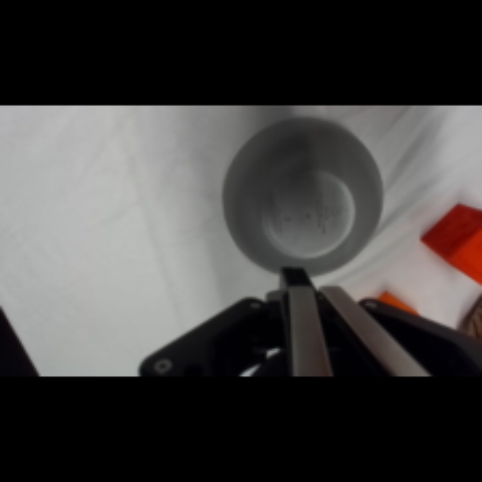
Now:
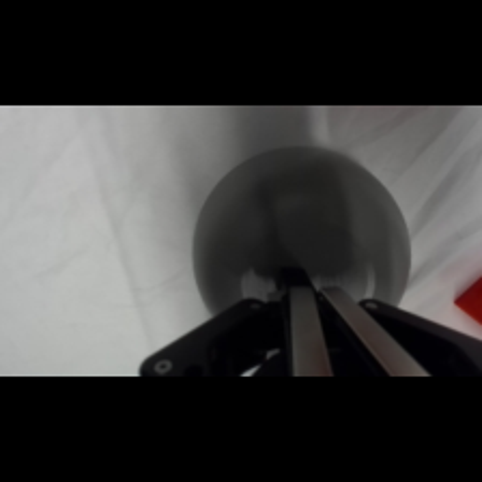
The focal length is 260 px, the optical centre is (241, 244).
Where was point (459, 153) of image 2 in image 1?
[424, 121]
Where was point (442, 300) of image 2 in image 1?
[411, 237]
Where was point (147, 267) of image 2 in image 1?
[187, 214]
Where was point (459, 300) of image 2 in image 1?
[424, 237]
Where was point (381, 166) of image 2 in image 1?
[365, 132]
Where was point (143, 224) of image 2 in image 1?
[184, 181]
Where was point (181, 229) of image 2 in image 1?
[213, 184]
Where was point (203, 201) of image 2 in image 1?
[229, 162]
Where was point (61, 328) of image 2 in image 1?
[121, 262]
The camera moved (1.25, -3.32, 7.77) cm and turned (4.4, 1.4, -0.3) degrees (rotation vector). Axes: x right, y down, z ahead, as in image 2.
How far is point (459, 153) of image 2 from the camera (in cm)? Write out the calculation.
In image 1: (424, 121)
Lens distortion: small
With the camera's turn undone = (424, 121) rotated by (-4.4, -1.4, 0.3) degrees = (410, 147)
Disparity in x = 410 - 459 = -49 px
Pixels from centre = 410 - 241 = 169 px
Depth = (focal length * move right - pixels from centre * move ahead) / disparity = (260 * 1.25 - 169 * 7.77) / (-49) = (325 - 1313.13) / (-49) = -988.13 / (-49) = 20.2 cm
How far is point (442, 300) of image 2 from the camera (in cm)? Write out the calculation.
In image 1: (411, 237)
Lens distortion: small
With the camera's turn undone = (411, 237) rotated by (-4.4, -1.4, 0.3) degrees = (402, 258)
Disparity in y = 258 - 300 = -42 px
Pixels from centre = 258 - 244 = 14 px
Depth = (focal length * move down - pixels from centre * move ahead) / disparity = (260 * (-3.32) - 14 * 7.77) / (-42) = (-863.2 - 108.78) / (-42) = -971.98 / (-42) = 23.1 cm
